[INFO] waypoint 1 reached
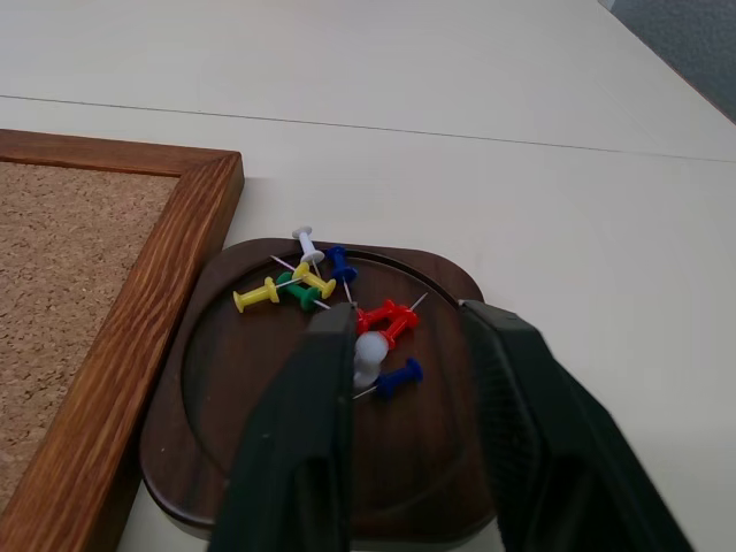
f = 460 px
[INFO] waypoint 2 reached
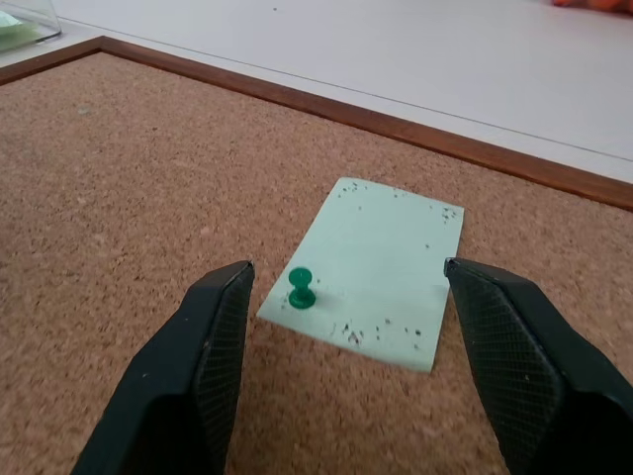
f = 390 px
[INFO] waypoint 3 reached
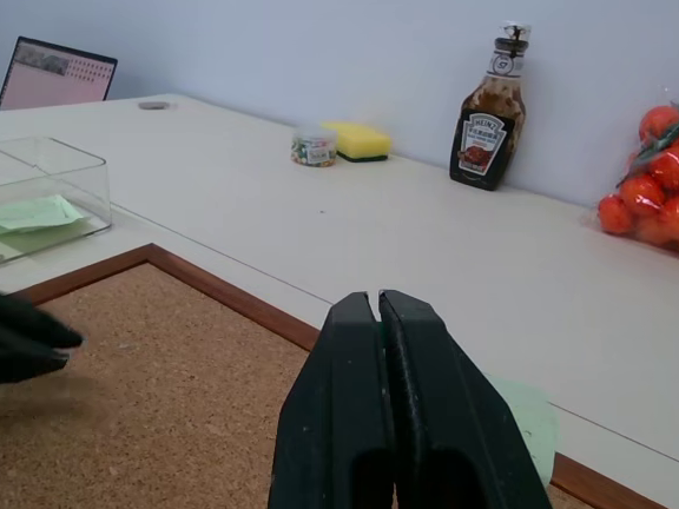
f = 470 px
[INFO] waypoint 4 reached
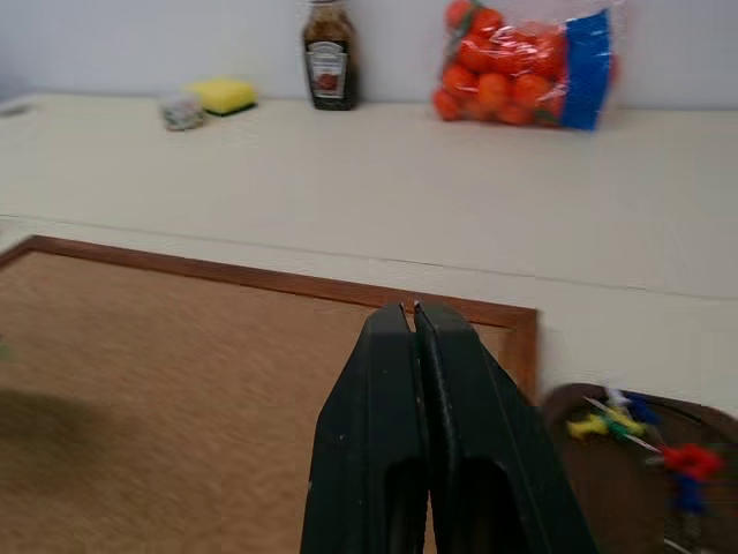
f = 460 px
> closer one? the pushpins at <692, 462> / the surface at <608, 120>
The pushpins at <692, 462>
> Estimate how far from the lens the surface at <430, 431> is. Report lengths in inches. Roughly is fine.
3 inches
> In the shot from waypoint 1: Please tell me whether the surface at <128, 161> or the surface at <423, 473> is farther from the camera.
The surface at <128, 161>
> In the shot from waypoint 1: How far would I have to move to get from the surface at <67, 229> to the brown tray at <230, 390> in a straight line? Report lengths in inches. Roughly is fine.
3 inches
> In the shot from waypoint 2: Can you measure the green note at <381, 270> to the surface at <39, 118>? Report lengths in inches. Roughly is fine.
7 inches
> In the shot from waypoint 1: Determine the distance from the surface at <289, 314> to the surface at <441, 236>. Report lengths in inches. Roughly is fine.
3 inches
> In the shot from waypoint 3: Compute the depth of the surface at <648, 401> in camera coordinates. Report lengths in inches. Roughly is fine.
11 inches
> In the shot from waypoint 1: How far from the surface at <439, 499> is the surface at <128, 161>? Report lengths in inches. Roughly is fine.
7 inches
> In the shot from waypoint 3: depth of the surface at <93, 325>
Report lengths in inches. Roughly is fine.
10 inches
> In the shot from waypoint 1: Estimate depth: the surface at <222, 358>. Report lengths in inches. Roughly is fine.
5 inches
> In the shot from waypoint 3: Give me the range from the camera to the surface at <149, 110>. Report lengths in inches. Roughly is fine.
30 inches
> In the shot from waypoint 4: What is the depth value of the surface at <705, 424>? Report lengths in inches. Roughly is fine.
8 inches
